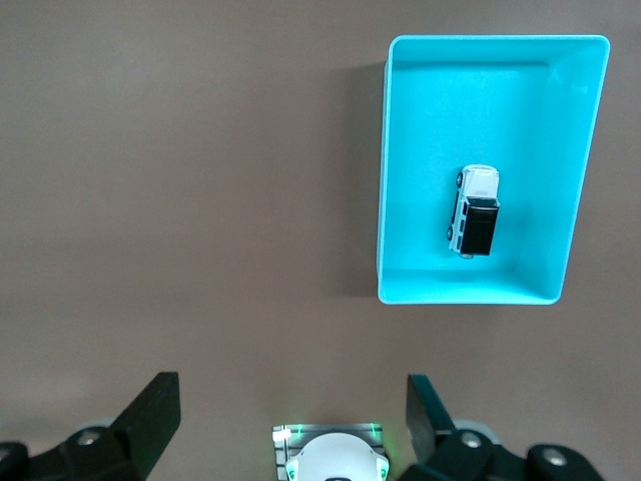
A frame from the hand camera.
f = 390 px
Question: From this vantage point, how far off is pixel (129,428), in inches? Round it.
Answer: 4

Question: What's the depth to the white jeep toy at (474,210), in inches? Round it.
Answer: 21

Question: Is pixel (453,362) nearer to the point the photo was taken from than the cyan bin at (526,111)? True or false?
Answer: false

Question: Determine whether pixel (458,289) is positioned farther from the camera than pixel (299,387). True or false?
Answer: false

Question: depth of pixel (180,326)
Use inches. Round it.
Answer: 25

Question: Find the depth of pixel (566,404). Use inches. Round it.
Answer: 26

